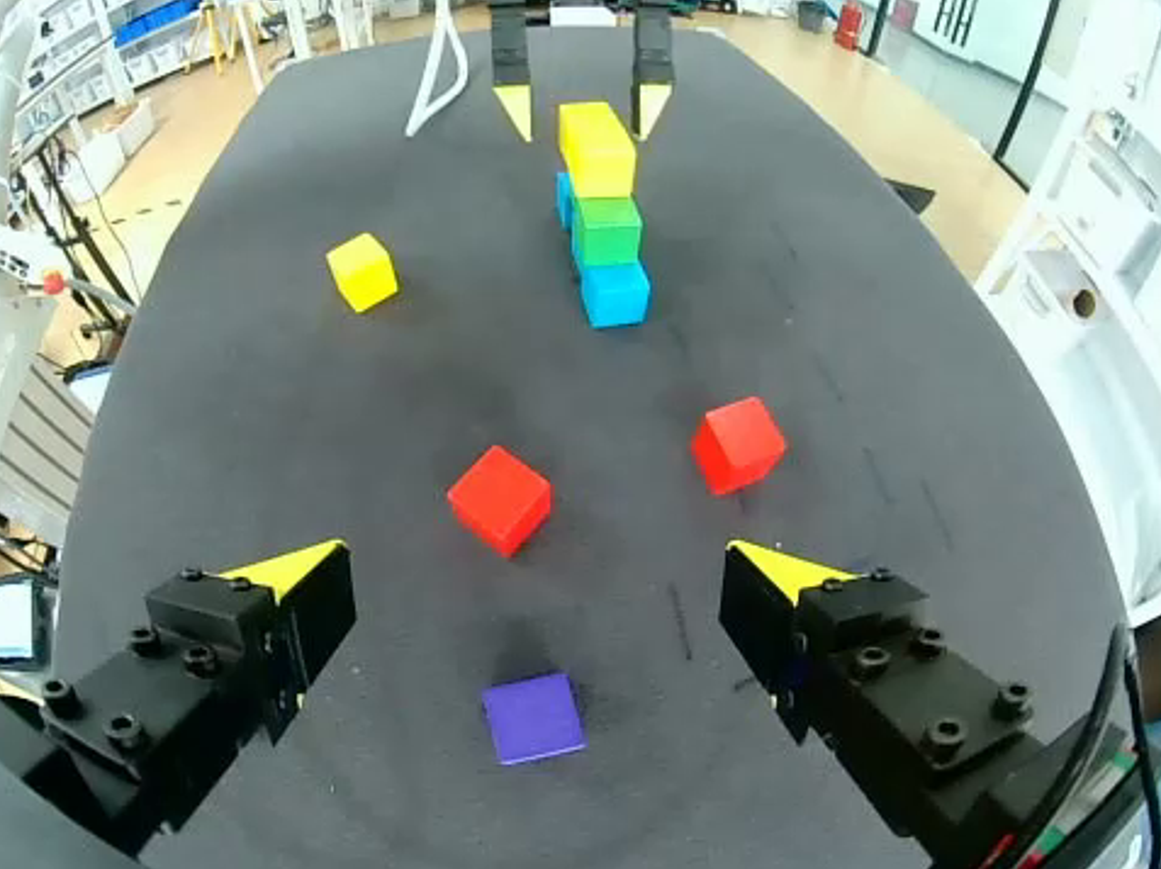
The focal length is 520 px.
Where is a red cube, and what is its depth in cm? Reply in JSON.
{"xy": [500, 497], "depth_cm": 19.8}
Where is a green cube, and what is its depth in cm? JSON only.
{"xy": [607, 222], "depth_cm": 25.6}
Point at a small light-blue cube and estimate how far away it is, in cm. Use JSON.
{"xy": [619, 290], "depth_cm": 27.1}
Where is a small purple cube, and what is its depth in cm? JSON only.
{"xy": [531, 714], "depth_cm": 14.7}
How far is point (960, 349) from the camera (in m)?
0.289
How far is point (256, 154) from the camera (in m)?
0.426
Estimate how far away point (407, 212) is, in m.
0.355
